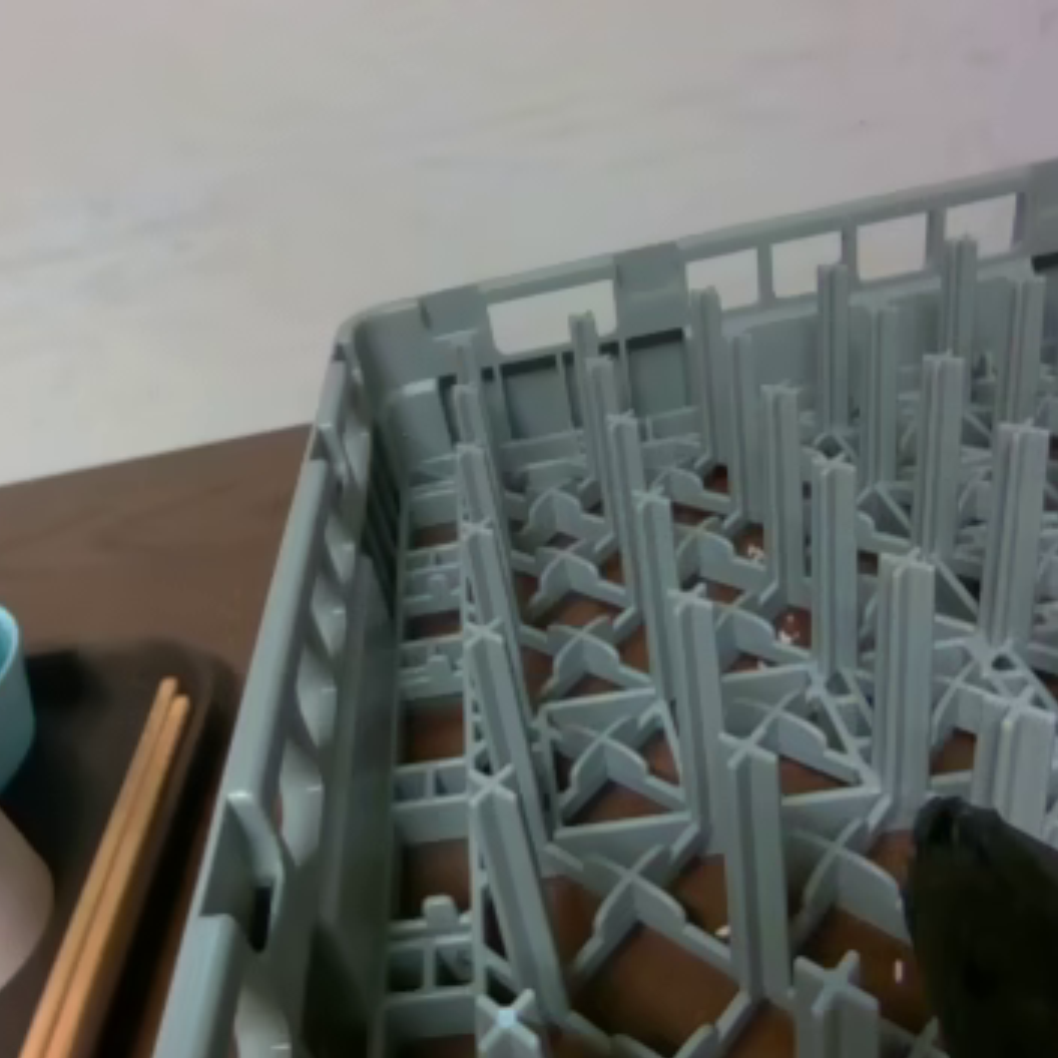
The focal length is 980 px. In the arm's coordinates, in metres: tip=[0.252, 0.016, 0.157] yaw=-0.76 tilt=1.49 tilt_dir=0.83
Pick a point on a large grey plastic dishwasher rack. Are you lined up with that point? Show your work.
Large grey plastic dishwasher rack: at (764, 560)
Spot straight below the gripper: below the picture
Error right in the picture ≈ 0.106 m
Error up in the picture ≈ 0.265 m
Picture right, in the arm's axes = (cos(yaw), sin(yaw)) = (cos(-0.76), sin(-0.76)) = (0.725, -0.689)
Picture up, in the arm's axes = (-sin(yaw), cos(yaw)) = (0.689, 0.725)
Move = error right × picture right + error up × picture up = 0.106 × (0.725, -0.689) + 0.265 × (0.689, 0.725) = (0.259, 0.119) m
Target = tip + move = (0.252, 0.016) + (0.259, 0.119) = (0.511, 0.135) m
Length of the move = √(0.259² + 0.119²) = 0.285 m
Lined up (within 0.02 m)? 0.285 ≥ 0.02, so no
